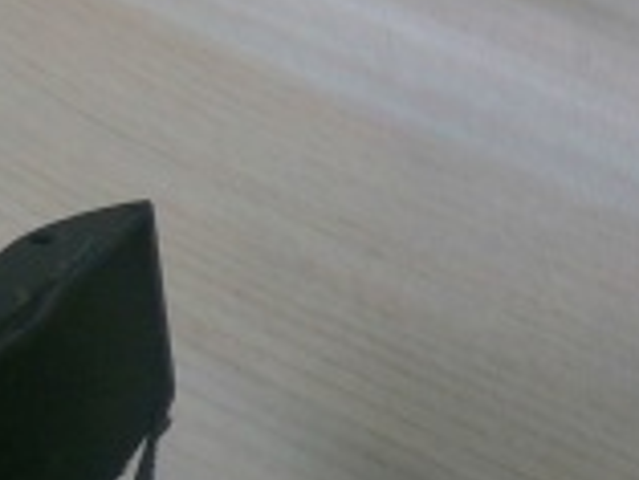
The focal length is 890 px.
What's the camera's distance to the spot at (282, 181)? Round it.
Roughly 14 centimetres.
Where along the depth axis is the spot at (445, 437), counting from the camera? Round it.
Roughly 12 centimetres.
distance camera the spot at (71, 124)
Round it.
Roughly 15 centimetres.
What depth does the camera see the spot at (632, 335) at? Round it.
Roughly 12 centimetres.
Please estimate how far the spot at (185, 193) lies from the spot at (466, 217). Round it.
Roughly 4 centimetres.
